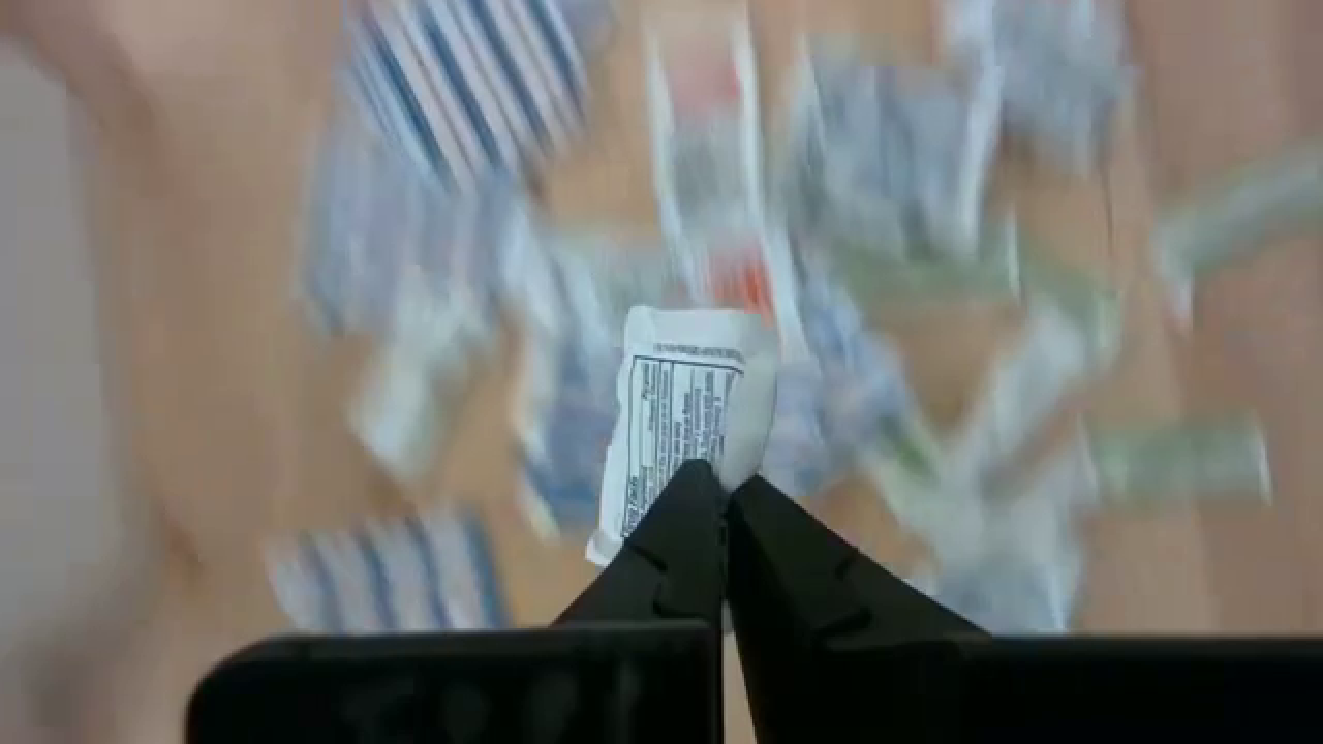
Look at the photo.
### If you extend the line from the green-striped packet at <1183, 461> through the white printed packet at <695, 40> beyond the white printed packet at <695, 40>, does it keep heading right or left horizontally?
left

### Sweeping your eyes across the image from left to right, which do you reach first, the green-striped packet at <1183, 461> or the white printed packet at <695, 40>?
the white printed packet

